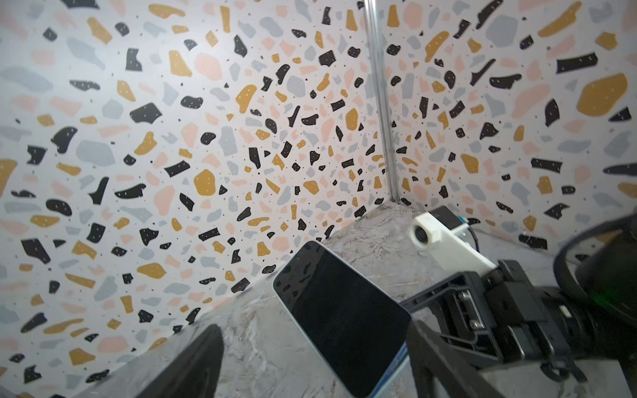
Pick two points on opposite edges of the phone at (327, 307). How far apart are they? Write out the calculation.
True size ~ 15.3 cm
Edge pixels: (282, 268), (398, 369)
Size in the image = sqrt((398 - 282)**2 + (369 - 268)**2) = 154 px
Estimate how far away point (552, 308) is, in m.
0.18
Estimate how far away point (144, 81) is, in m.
0.49
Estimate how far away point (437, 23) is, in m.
0.58
